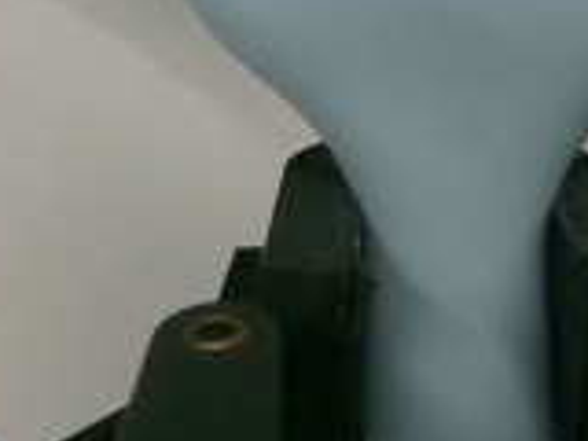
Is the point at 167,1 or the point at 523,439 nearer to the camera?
the point at 523,439

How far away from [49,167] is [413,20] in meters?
0.209

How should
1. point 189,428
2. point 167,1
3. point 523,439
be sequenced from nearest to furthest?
1. point 189,428
2. point 523,439
3. point 167,1

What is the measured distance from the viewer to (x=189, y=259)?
243 millimetres

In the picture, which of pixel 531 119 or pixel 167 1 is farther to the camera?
pixel 167 1

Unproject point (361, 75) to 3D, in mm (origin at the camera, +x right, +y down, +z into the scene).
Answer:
(6, -13, 72)

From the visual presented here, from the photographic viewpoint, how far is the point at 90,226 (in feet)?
0.820

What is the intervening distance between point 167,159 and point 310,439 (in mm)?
193

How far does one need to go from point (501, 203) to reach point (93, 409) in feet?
0.586

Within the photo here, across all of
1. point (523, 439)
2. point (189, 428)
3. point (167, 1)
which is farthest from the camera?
point (167, 1)

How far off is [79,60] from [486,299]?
0.224 meters

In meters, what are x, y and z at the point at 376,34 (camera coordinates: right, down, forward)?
(0.007, -0.016, 0.069)

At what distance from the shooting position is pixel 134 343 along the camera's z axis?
0.770 feet

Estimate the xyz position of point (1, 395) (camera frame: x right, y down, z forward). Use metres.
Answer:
(-0.079, 0.047, 0.232)

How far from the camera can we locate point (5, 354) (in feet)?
0.775

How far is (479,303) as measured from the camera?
0.078 m

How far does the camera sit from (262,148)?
25.6 centimetres

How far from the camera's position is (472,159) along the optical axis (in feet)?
0.238

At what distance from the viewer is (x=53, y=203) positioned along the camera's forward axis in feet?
0.832

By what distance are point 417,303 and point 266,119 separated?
0.610ft

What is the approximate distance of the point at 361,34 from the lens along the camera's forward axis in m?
0.070

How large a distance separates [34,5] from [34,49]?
19 millimetres
